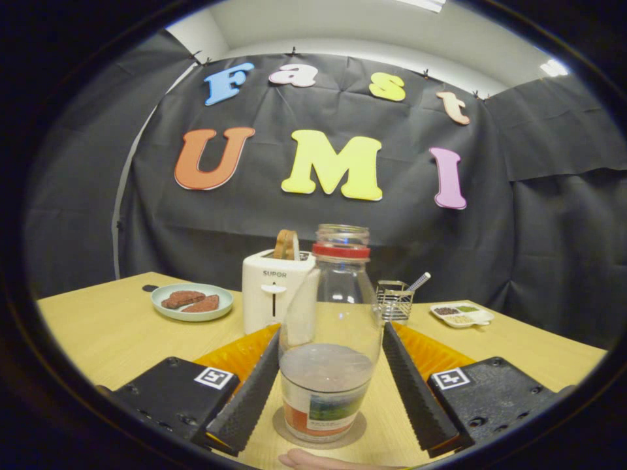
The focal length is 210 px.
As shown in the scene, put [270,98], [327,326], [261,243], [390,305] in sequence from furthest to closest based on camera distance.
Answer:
[270,98] → [261,243] → [390,305] → [327,326]

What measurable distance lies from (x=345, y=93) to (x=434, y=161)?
52.0 centimetres

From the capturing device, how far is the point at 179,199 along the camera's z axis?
0.66 meters

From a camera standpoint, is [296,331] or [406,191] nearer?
[296,331]

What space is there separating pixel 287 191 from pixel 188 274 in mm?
469

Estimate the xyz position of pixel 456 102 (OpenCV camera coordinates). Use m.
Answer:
(0.758, -0.877, 0.758)

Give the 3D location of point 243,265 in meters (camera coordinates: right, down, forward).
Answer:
(-0.107, 0.052, 0.313)

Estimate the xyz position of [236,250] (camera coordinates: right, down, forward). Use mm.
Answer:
(-246, 56, 646)

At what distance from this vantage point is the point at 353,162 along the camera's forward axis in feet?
2.31

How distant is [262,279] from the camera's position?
0.29 metres

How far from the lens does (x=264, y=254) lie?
0.41 metres

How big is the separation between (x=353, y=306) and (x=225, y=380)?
0.07 meters

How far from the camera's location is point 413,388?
6.3cm

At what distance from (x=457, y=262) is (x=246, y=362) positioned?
84.1cm

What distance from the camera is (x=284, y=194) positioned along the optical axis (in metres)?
0.68

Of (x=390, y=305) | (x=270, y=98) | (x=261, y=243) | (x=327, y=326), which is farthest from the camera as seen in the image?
(x=270, y=98)

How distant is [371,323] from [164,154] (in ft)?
3.25

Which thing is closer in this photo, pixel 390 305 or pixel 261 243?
pixel 390 305

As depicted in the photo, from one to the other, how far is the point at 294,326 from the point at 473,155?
1.09 metres

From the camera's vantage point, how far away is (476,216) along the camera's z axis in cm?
70.5

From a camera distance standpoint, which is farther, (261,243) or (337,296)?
(261,243)

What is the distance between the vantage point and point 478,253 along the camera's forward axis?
0.69 m

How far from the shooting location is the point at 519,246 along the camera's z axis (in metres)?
0.66
